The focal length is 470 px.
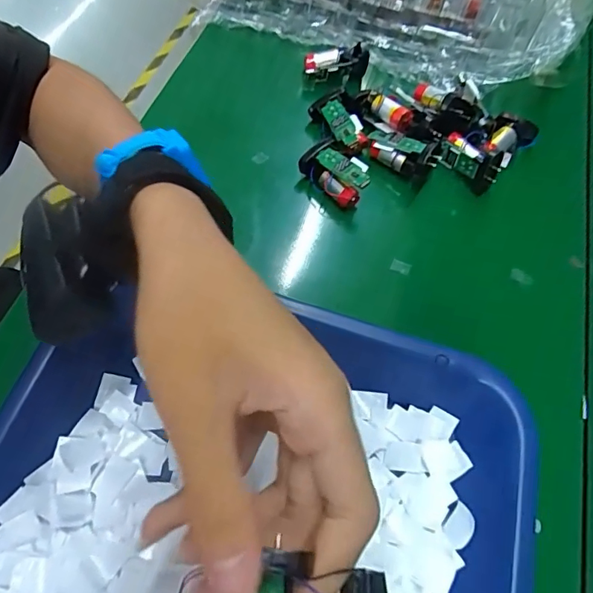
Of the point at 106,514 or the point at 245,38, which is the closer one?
the point at 106,514

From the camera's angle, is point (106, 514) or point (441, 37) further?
point (441, 37)

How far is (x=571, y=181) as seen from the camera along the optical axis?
36.0cm

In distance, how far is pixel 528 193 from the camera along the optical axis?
37.1 centimetres

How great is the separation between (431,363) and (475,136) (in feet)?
0.618

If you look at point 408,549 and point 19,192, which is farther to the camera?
point 19,192

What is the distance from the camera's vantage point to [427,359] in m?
0.258

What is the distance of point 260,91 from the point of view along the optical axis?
44.1cm

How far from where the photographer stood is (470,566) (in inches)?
9.16

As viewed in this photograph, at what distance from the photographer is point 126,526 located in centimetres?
23.2

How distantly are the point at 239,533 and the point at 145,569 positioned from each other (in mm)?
113

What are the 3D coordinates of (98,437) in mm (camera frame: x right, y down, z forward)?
(-103, 72, 249)

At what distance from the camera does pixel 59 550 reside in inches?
8.77

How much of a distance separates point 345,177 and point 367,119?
2.92 inches

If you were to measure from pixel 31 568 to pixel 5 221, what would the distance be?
348 millimetres

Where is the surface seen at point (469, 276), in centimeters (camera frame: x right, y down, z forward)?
(15.2, -1.9, 42.1)

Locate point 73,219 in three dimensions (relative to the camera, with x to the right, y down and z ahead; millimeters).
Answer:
(-96, -34, 198)

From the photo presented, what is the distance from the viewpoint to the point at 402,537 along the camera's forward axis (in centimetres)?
24.3

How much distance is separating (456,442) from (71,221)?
0.222m

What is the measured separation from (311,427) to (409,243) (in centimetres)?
27.2

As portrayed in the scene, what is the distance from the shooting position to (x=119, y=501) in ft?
0.770

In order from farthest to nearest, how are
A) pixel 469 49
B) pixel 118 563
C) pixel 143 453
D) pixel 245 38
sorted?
pixel 245 38 → pixel 469 49 → pixel 143 453 → pixel 118 563

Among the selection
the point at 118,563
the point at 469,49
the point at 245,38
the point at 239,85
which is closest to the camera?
the point at 118,563
